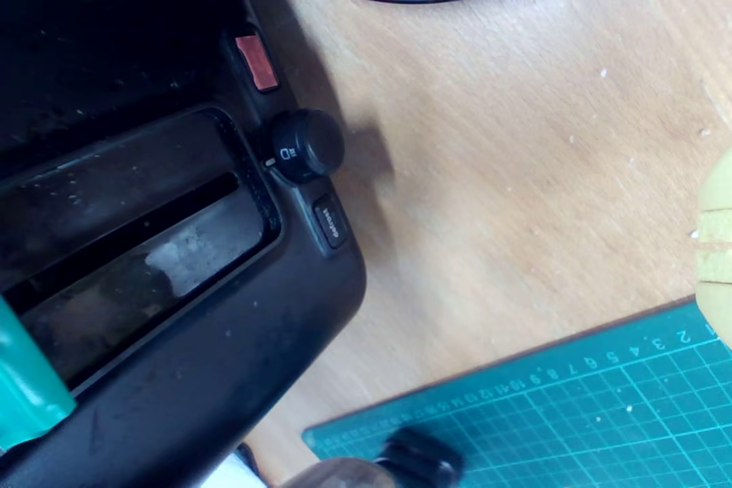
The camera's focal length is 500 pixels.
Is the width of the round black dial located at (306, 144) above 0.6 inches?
Yes

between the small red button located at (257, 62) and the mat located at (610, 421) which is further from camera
The mat

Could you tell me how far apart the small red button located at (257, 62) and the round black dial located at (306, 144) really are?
4.4 centimeters

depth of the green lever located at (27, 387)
11.7 centimeters

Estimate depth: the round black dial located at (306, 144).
22.6 centimeters

